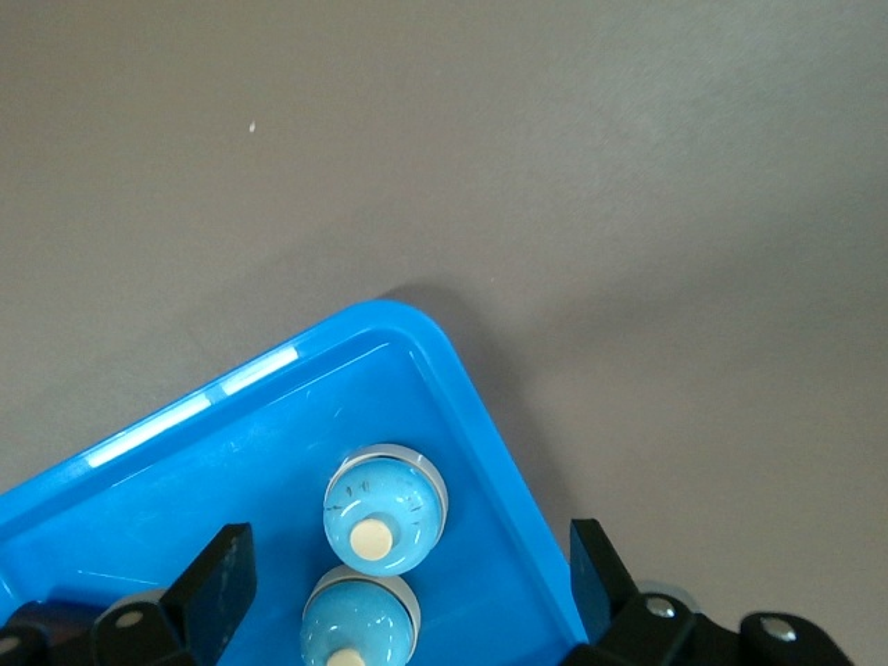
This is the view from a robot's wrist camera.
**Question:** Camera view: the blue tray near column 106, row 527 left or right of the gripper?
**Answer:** Left.

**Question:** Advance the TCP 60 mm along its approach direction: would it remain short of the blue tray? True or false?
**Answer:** True.

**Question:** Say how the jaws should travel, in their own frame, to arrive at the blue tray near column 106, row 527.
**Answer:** Left by 184 mm; down by 67 mm; forward by 137 mm.

